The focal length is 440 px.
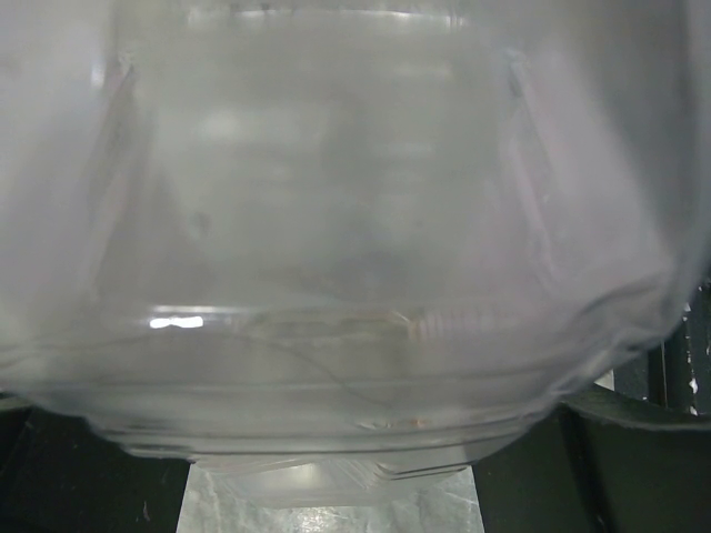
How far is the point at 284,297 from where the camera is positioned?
0.215m

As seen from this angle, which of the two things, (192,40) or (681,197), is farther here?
(192,40)

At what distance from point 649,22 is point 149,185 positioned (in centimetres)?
32.8

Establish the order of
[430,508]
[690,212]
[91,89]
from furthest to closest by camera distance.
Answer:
1. [91,89]
2. [690,212]
3. [430,508]

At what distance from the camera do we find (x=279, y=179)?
0.256 m

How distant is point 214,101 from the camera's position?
0.891 feet

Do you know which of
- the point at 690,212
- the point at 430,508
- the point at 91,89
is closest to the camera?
the point at 430,508

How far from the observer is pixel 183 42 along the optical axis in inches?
11.07

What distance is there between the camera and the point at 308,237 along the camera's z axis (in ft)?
0.786

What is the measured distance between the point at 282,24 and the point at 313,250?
0.527ft

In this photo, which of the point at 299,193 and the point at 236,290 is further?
the point at 299,193

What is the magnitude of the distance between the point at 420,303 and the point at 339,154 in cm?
10.3

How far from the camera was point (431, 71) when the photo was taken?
0.280 metres

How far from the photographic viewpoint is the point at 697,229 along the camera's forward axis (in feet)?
0.788

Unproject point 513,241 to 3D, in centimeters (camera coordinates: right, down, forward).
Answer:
(8.7, -1.5, 23.5)

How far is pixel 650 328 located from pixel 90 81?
0.358 meters

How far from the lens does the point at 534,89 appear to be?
275 millimetres

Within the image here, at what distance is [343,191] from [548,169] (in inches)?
4.77

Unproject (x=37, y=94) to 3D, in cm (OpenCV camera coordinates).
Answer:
(-19.3, -10.6, 26.1)

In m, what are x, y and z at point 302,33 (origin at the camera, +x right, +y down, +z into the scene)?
(-0.034, -0.155, 0.284)

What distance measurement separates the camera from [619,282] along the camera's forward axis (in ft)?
0.762

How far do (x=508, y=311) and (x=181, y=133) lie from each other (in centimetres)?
21.8

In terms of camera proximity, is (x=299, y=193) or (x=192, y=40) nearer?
(x=299, y=193)
